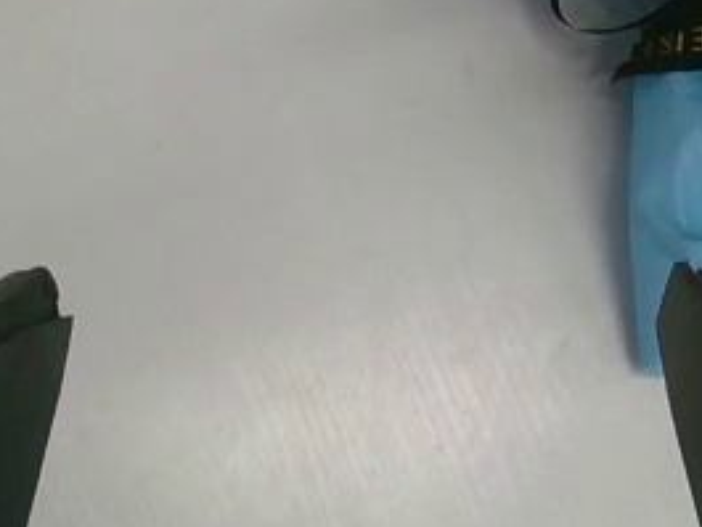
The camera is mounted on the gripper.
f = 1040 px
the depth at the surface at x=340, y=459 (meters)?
0.407 m.
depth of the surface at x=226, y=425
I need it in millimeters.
403 mm.
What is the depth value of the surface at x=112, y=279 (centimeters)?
40.8 cm.
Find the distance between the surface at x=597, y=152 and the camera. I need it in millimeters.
454 mm.
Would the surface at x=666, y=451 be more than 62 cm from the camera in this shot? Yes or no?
No.
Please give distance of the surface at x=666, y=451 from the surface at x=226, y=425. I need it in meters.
0.178 m.
